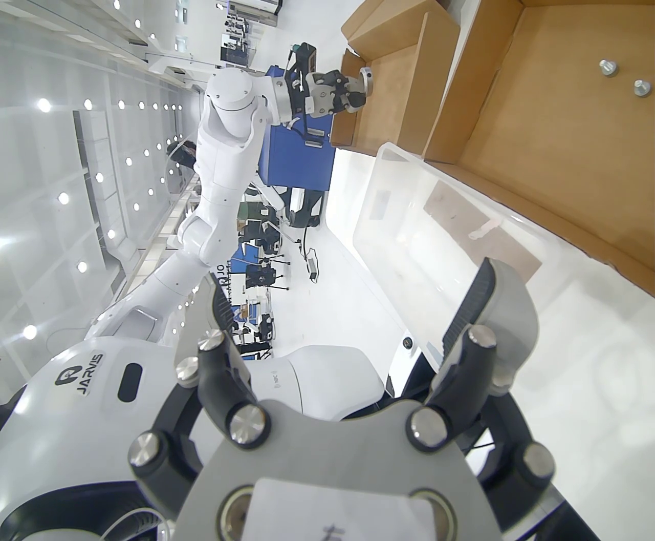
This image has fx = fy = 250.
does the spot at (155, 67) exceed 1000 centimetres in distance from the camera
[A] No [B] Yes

[A]

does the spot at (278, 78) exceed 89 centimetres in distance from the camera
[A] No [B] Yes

[A]

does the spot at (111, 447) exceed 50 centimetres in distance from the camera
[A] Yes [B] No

[B]

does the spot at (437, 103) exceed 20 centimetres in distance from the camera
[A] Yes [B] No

[A]

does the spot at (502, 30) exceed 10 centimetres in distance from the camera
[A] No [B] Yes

[B]

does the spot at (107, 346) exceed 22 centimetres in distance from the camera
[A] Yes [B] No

[A]

